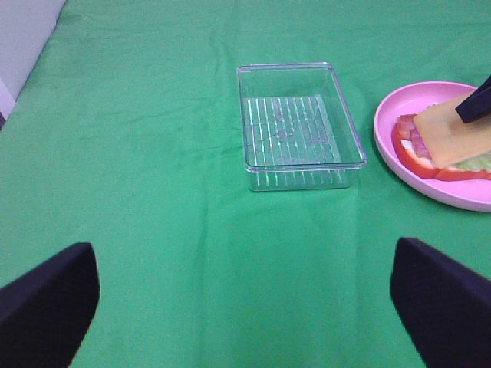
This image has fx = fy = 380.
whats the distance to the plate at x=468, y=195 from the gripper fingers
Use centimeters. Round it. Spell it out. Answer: Forty-one centimetres
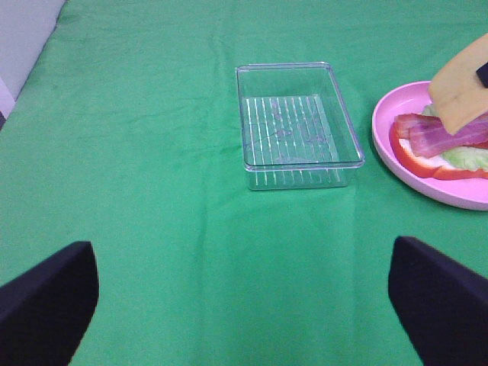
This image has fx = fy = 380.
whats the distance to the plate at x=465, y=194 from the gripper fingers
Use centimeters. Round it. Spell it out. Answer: Forty-one centimetres
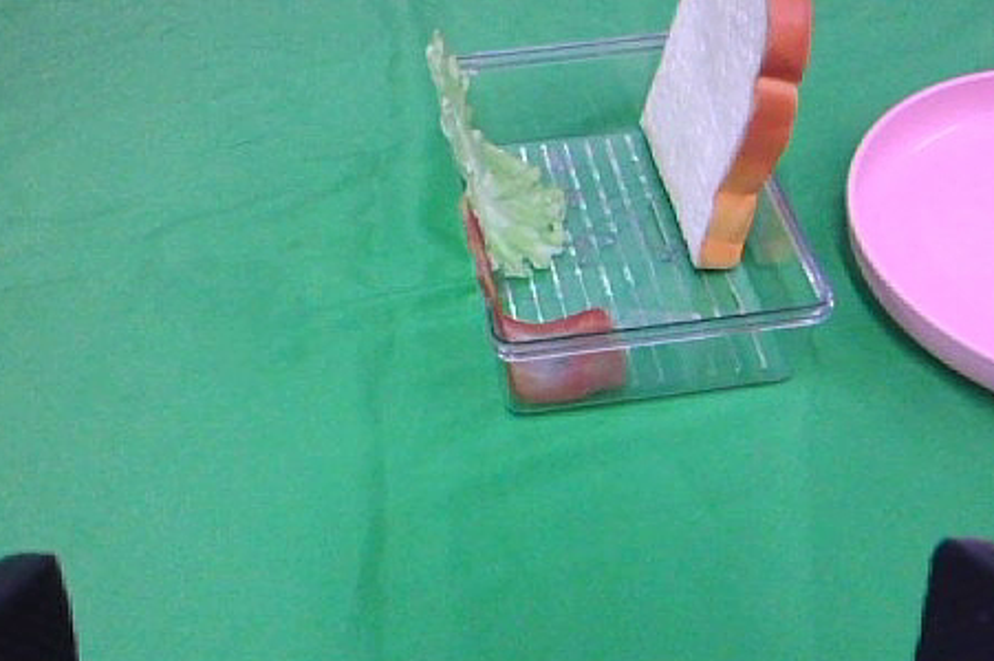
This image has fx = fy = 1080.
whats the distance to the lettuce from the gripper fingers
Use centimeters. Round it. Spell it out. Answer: Forty centimetres
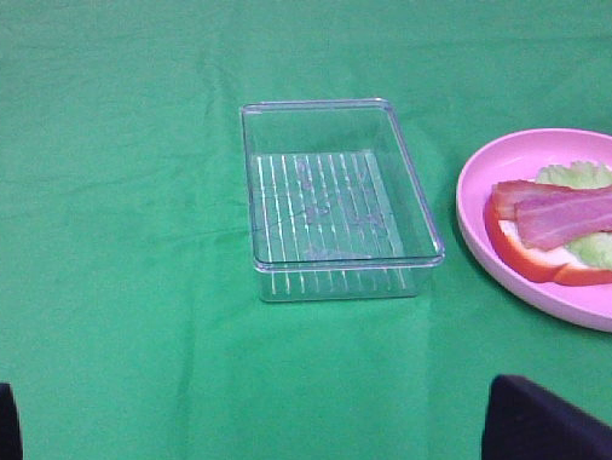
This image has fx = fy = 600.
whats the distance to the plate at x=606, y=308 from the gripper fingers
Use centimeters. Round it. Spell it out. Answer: Forty-one centimetres
